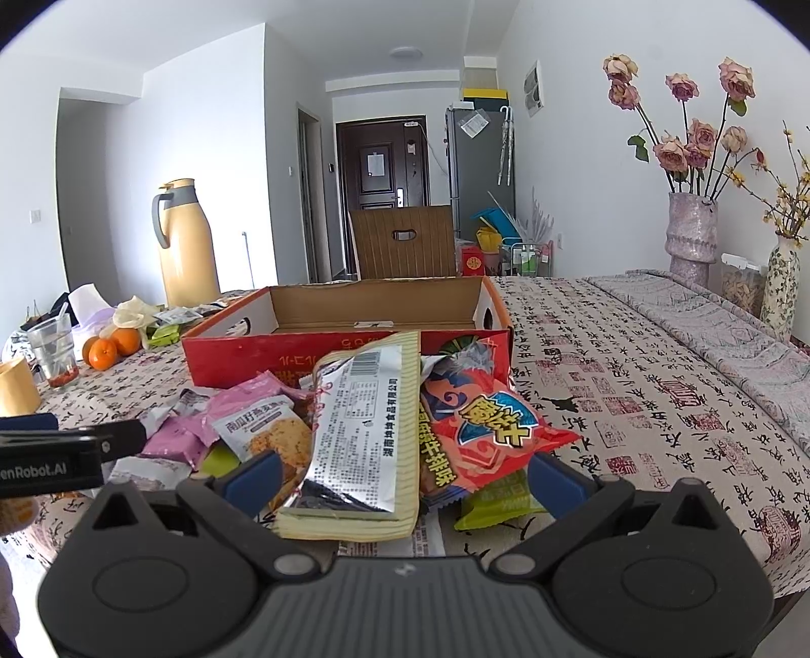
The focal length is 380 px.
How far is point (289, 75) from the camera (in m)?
2.622
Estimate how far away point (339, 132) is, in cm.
422.4
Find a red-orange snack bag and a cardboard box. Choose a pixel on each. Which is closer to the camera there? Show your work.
Red-orange snack bag: at (479, 433), depth ~ 21.2 cm
Cardboard box: at (398, 243), depth ~ 135.2 cm
Depths: 21.2 < 135.2
Closer to the camera: red-orange snack bag
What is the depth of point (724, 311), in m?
0.500
